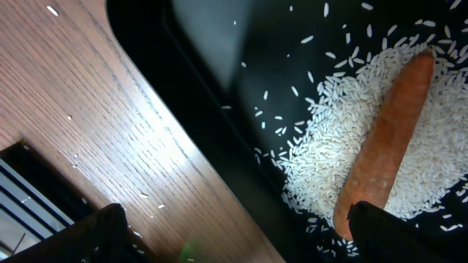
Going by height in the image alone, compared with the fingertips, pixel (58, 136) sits higher.
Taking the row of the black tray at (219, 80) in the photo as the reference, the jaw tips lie below it.
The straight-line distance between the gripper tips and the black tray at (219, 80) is 9.0 centimeters.
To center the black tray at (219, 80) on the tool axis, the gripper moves 1.0 centimeters to the left and 3.4 centimeters up.
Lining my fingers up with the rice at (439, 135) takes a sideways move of 13.1 centimeters to the right.
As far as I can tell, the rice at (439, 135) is 15.0 centimeters from the camera.
